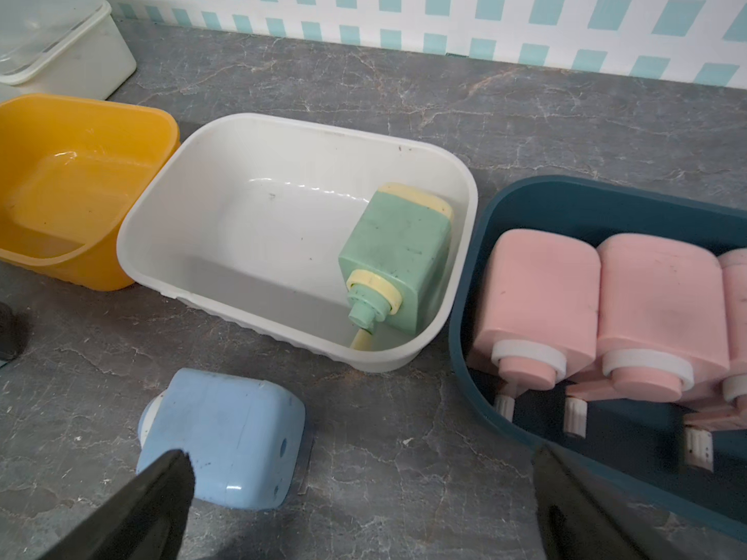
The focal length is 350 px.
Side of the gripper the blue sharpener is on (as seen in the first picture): left
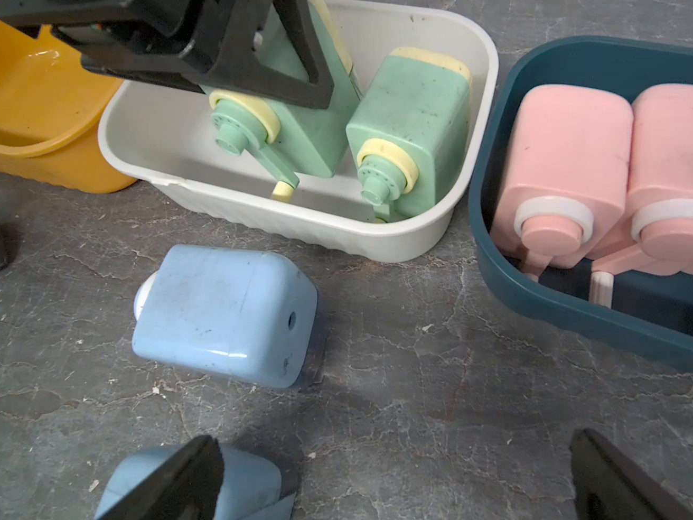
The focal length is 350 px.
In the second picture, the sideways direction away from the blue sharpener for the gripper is right.
